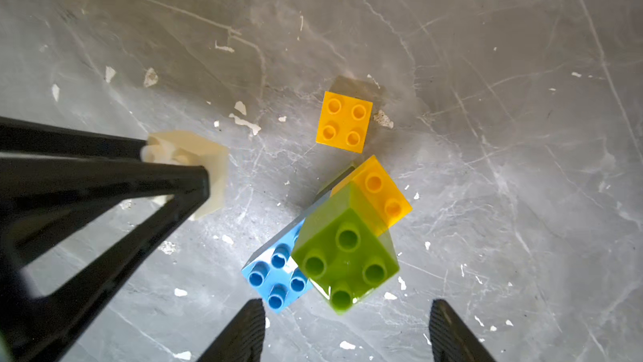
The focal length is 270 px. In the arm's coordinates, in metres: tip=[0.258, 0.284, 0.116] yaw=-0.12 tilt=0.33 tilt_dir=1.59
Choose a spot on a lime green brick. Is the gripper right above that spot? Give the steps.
Lime green brick: pixel (347, 260)
Going straight down, the gripper lands at: (345, 299)
Offset right in the image ~ 0.000 m
Offset up in the image ~ 0.014 m
Image right, in the arm's axes = (cos(yaw), sin(yaw)) = (cos(-0.12), sin(-0.12)) = (0.993, -0.120)
Image up, in the arm's axes = (-sin(yaw), cos(yaw)) = (0.120, 0.993)
Move = offset right * image right + offset up * image up = 0.000 * (0.993, -0.120) + 0.014 * (0.120, 0.993) = (0.002, 0.014) m
Goal = tip + move = (0.258, 0.284) + (0.002, 0.014) = (0.260, 0.298) m
Distance to move = sqrt(0.002**2 + 0.014**2) = 0.014 m
Lined up (within 0.02 m)? 0.014 < 0.02, so yes
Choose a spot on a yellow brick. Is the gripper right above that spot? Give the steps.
Yellow brick: pixel (345, 118)
Going straight down, the gripper lands at: (345, 299)
Offset right in the image ~ -0.005 m
Offset up in the image ~ 0.065 m
Image right, in the arm's axes = (cos(yaw), sin(yaw)) = (cos(-0.12), sin(-0.12)) = (0.993, -0.120)
Image up, in the arm's axes = (-sin(yaw), cos(yaw)) = (0.120, 0.993)
Move = offset right * image right + offset up * image up = -0.005 * (0.993, -0.120) + 0.065 * (0.120, 0.993) = (0.003, 0.065) m
Goal = tip + move = (0.258, 0.284) + (0.003, 0.065) = (0.261, 0.349) m
Distance to move = sqrt(0.003**2 + 0.065**2) = 0.065 m
Lined up (within 0.02 m)? 0.065 >= 0.02, so no
